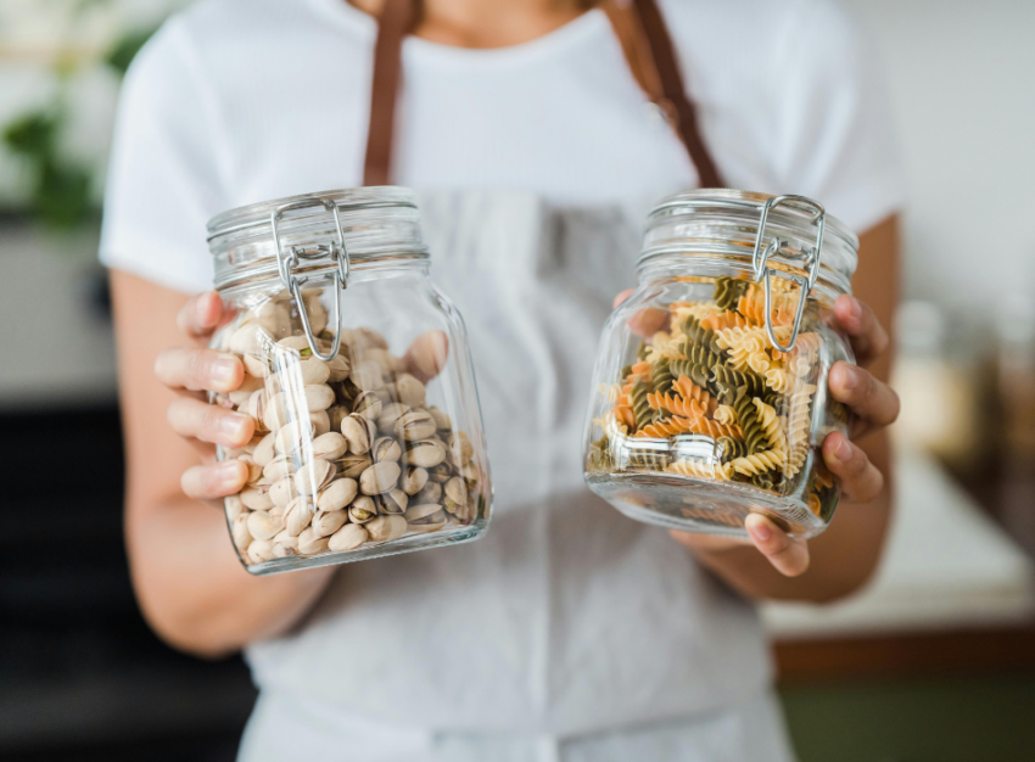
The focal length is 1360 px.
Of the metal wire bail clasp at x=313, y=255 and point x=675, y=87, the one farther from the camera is point x=675, y=87.
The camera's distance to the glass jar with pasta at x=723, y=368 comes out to 50.2 cm.
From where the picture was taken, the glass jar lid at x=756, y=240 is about 52.0 cm away.
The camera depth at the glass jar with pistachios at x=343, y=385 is 51.6 cm.
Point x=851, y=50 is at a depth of 72.7 cm.
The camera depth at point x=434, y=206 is 69.9 cm.
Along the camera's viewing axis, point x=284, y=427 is 51.4 cm out.
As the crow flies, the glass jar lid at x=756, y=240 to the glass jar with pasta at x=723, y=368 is 5.5 cm.
